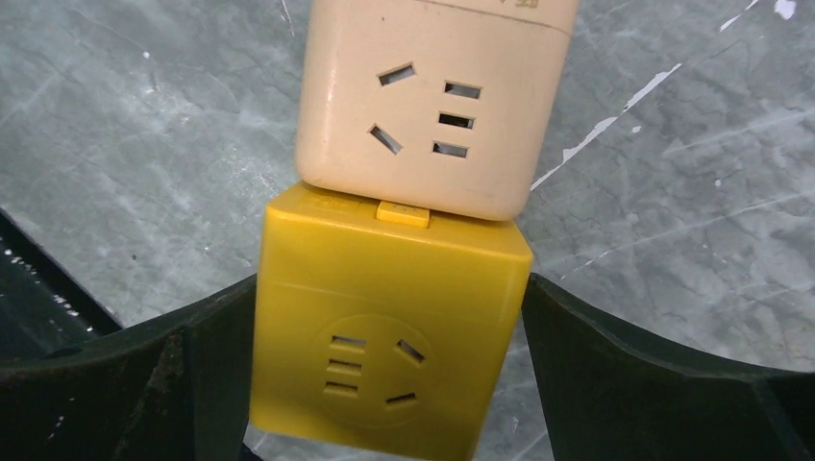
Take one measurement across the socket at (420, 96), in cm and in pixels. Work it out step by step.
Actual span ≈ 5.5 cm
Edge pixels: (303, 83), (549, 112)
Span in the image = √((549 − 303)² + (112 − 83)²) = 248 px
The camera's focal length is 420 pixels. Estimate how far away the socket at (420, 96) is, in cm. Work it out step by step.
Distance = focal length × actual span / span in the image = 420 × 5.5 / 248 = 9.3 cm
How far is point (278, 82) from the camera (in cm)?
14.5
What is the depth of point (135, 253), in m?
0.156
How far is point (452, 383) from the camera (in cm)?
10.2
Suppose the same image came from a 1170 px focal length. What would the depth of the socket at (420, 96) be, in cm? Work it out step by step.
Distance = focal length × actual span / span in the image = 1170 × 5.5 / 248 = 25.9 cm
